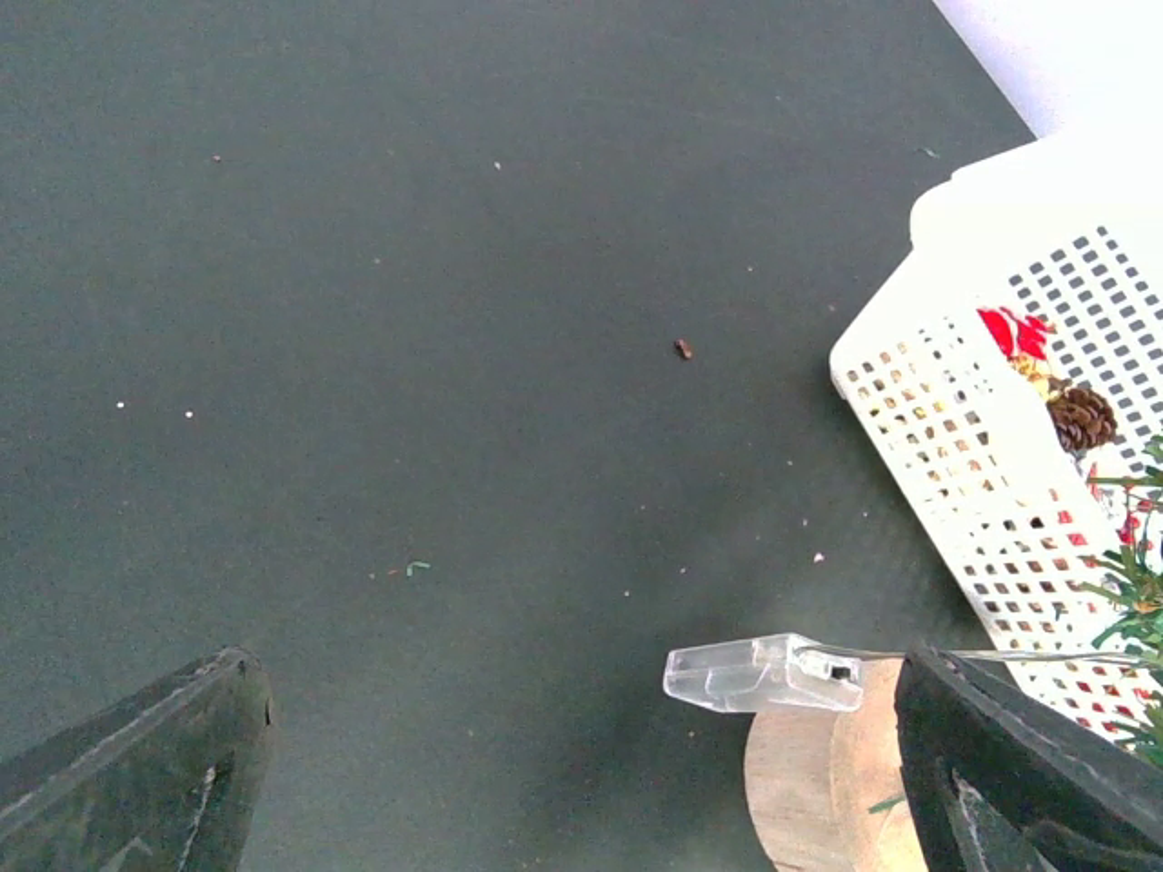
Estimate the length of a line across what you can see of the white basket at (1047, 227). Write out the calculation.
Physical size ~ 24.4 cm
Opposite edges: (996, 158), (996, 645)
Apparent size = 645 - 158 = 487 px
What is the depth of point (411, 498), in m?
0.270
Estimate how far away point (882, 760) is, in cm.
25.2
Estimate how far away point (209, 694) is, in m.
0.080
